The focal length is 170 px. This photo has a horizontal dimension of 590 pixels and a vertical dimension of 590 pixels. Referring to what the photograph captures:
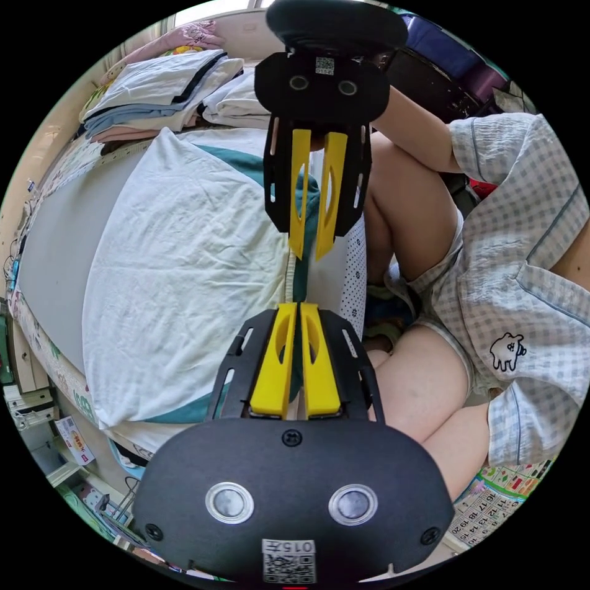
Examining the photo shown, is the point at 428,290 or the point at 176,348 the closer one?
the point at 176,348

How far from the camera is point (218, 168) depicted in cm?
22.1

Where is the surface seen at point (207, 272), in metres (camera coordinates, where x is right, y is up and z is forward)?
(-0.108, 0.029, 0.198)

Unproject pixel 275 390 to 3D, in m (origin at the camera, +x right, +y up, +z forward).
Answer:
(-0.008, -0.040, 0.066)

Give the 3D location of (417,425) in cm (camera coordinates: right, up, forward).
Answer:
(16.8, -17.8, 15.9)

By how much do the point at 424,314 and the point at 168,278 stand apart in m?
0.591

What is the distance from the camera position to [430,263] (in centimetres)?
33.7

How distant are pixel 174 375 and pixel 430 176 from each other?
523 mm

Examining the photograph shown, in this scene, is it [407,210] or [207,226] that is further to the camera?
[407,210]

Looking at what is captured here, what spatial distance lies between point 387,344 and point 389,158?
0.548m

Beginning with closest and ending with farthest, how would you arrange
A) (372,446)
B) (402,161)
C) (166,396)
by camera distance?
1. (372,446)
2. (166,396)
3. (402,161)

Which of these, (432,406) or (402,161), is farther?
(402,161)

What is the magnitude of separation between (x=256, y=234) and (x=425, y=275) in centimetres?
40.9

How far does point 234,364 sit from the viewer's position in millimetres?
76

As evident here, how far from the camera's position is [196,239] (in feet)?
0.664

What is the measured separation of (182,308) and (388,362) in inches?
13.06

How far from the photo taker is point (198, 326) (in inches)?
7.35

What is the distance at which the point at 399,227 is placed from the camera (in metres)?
0.315

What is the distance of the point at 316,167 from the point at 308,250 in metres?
0.164

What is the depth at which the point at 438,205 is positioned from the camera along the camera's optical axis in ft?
0.806

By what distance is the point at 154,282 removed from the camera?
0.614 feet

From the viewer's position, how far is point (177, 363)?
0.576ft

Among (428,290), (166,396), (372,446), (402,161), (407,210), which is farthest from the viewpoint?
(428,290)
